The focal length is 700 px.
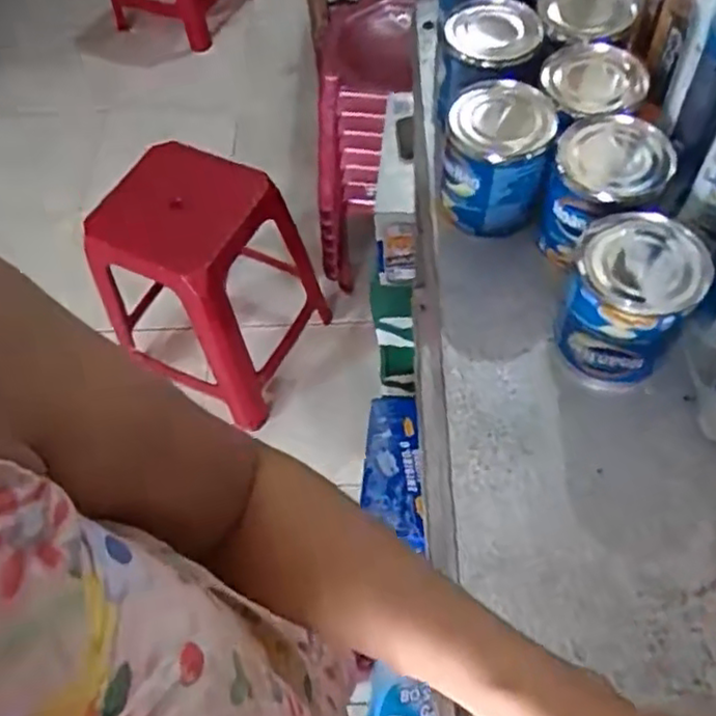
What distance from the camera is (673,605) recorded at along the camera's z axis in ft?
1.230

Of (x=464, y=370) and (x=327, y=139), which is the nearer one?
(x=464, y=370)

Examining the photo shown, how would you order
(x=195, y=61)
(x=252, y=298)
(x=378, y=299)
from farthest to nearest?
(x=195, y=61) > (x=252, y=298) > (x=378, y=299)

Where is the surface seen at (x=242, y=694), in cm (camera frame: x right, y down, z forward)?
(-3.9, 11.3, 23.4)

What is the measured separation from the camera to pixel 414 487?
1.101 metres

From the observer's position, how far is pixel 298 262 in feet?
4.511

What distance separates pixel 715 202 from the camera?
414 mm

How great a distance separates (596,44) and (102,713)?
0.491 m

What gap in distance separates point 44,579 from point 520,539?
27.5 centimetres

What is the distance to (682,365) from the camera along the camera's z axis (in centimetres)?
43.3

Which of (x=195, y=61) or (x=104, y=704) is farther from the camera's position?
(x=195, y=61)

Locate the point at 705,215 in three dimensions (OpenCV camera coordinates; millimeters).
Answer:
(210, -86, 423)

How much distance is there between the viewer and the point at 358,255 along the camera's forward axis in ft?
5.179

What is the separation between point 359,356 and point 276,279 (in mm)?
277

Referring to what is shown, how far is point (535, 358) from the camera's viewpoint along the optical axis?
45.5cm

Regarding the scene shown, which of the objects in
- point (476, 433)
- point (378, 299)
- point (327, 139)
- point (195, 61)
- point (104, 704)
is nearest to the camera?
point (104, 704)

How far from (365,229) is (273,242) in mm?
329

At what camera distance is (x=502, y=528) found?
398 mm

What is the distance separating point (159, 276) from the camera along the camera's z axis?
1228 millimetres

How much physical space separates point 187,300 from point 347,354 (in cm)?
52.2

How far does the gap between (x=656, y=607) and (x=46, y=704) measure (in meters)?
0.313

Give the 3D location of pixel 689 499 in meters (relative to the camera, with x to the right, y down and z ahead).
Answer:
(0.192, 0.082, 0.404)

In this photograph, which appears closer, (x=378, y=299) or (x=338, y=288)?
(x=378, y=299)
